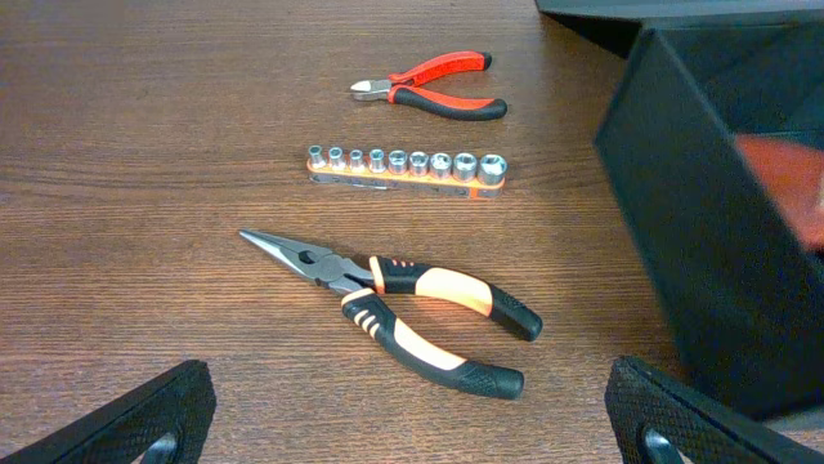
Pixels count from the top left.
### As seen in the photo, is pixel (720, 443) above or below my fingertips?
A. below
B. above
A. below

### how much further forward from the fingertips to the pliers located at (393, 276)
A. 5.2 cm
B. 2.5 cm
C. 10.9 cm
C. 10.9 cm

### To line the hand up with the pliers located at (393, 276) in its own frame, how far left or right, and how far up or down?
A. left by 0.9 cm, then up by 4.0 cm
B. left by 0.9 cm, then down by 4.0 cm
B. left by 0.9 cm, then down by 4.0 cm

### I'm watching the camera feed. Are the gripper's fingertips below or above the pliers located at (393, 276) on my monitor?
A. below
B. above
A. below

